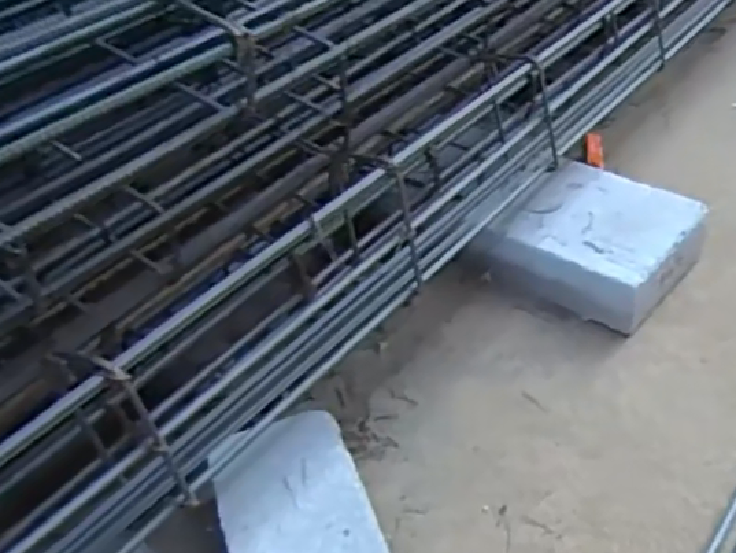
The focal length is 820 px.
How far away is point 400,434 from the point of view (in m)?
0.865

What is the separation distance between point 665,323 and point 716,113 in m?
0.509

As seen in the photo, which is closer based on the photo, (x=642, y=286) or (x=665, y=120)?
(x=642, y=286)

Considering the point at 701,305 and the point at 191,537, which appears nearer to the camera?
the point at 191,537

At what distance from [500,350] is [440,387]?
0.285 ft

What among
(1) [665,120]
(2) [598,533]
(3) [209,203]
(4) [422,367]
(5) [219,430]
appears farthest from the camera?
(1) [665,120]

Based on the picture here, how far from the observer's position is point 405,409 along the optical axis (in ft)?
2.924

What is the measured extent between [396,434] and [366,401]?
5.8cm

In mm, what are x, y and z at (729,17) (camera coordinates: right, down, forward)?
(704, -503, 1535)

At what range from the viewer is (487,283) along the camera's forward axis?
102.2 centimetres

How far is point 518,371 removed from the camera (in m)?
0.909

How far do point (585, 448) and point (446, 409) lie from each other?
6.10 inches

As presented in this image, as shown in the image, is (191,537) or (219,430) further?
(191,537)

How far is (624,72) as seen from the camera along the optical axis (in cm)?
108.6

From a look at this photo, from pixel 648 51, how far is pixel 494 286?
15.59 inches

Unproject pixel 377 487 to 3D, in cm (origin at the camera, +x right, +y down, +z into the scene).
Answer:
(1.1, 20.9, 81.2)

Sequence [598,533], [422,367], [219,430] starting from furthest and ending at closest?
[422,367] > [598,533] > [219,430]

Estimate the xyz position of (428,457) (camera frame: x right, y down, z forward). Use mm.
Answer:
(63, 187, 841)

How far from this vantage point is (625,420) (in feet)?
2.760

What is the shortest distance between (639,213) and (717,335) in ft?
0.574

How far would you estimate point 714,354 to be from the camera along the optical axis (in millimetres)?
895

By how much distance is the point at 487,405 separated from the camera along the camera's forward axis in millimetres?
880

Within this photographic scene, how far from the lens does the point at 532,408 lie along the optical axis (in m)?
0.866
